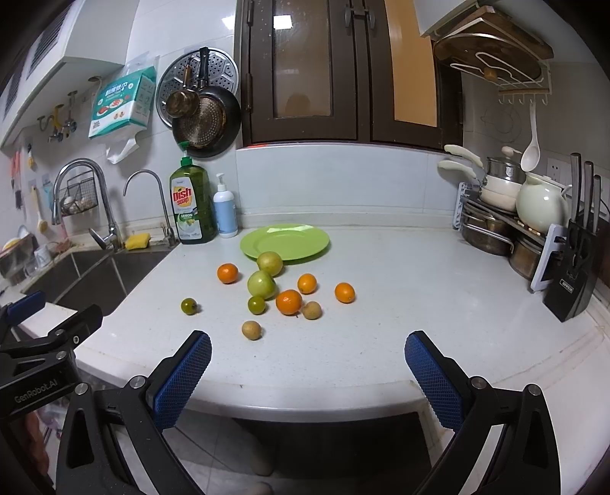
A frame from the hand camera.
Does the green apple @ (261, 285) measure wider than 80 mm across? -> No.
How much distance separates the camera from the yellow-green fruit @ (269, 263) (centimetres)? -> ~44 cm.
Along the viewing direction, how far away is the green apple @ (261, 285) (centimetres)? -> ~38 cm.
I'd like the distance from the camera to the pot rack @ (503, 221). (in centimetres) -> ~47 cm.
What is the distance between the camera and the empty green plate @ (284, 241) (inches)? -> ~24 in.
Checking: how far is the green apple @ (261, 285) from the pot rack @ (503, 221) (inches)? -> ~25 in.
